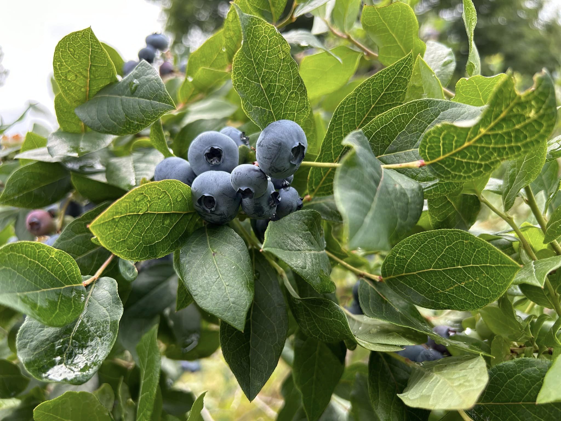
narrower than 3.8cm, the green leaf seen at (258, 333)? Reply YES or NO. YES.
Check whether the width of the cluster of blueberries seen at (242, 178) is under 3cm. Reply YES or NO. NO.
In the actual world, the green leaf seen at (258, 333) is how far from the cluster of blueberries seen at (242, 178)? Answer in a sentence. The straight-line distance between the green leaf seen at (258, 333) and the cluster of blueberries seen at (242, 178) is 5.3cm.
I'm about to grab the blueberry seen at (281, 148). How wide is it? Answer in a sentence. To grasp the blueberry seen at (281, 148), the gripper must open about 1.6cm.
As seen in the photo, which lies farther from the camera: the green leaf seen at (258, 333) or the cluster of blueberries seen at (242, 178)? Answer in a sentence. Given the green leaf seen at (258, 333) and the cluster of blueberries seen at (242, 178), the farther one from the lens is the green leaf.
